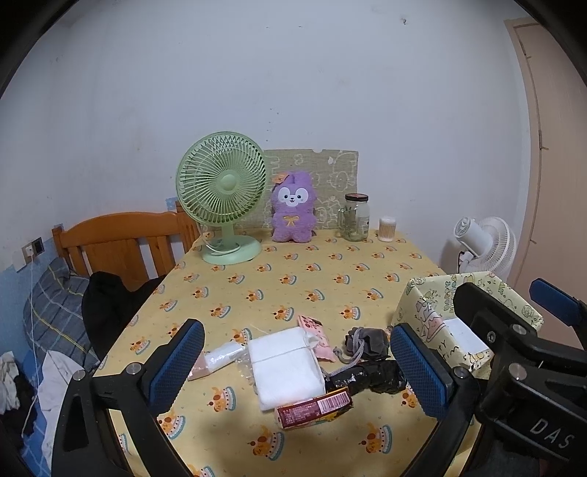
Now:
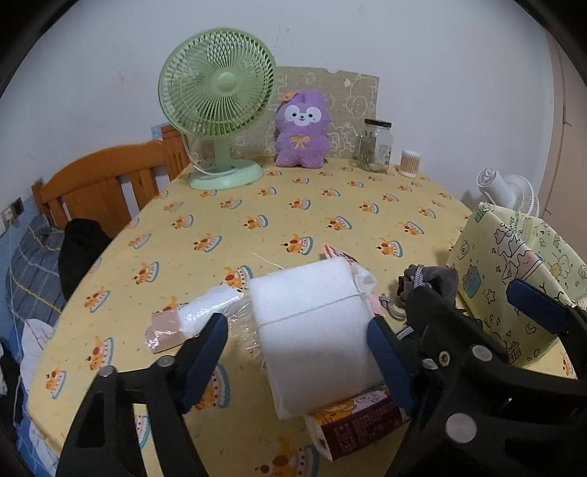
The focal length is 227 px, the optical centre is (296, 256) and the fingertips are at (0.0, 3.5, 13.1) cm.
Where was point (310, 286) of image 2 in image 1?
[279, 343]
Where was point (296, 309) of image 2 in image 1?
[271, 354]
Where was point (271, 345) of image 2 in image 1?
[257, 372]
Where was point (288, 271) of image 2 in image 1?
[269, 335]
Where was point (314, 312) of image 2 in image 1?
[281, 356]
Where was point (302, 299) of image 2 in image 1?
[274, 349]
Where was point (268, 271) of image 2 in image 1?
[259, 335]
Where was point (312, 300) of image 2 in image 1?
[280, 350]
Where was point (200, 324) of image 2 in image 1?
[219, 364]
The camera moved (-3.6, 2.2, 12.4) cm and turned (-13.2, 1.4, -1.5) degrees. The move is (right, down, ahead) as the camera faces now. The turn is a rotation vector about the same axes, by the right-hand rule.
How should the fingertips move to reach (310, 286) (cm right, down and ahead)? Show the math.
Same point in image 1: (279, 343)
Lens distortion: small
Corrected for the turn = (279, 343) rotated by (13.2, -1.4, 1.5) degrees = (273, 287)
Parallax in x = 273 − 310 = -37 px
Pixels from centre = 273 − 296 = -23 px
Depth = (focal length × move right − pixels from centre × move ahead) / parallax = (227 × (-3.6) − (-23) × 12.4) / (-37) = (-817.2 − (-285.2)) / (-37) = -532 / (-37) = 14.4 cm
Right of the camera = (x − centre x) × depth / focal length = (310 − 296) × 14.4 / 227 = 0.9 cm
Down from the camera = (y − centre y) × depth / focal length = (286 − 256) × 14.4 / 227 = 1.9 cm
Offset = (right, down, depth) − fingertips = (0.9, 1.9, 14.4) − (0.0, 3.5, 13.1) = (0.9, -1.6, 1.3) cm
Between the fingers? no
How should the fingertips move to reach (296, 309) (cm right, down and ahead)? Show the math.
Same point in image 1: (271, 354)
Lens distortion: too large to triangulate
Estimated depth ≈ 12.7 cm
Right of the camera = (x − centre x) × depth / focal length = (296 − 296) × 12.7 / 227 = 0.0 cm
Down from the camera = (y − centre y) × depth / focal length = (309 − 256) × 12.7 / 227 = 3.0 cm
Offset = (right, down, depth) − fingertips = (0.0, 3.0, 12.7) − (0.0, 3.5, 13.1) = (0.0, -0.5, -0.4) cm
Between the fingers? yes
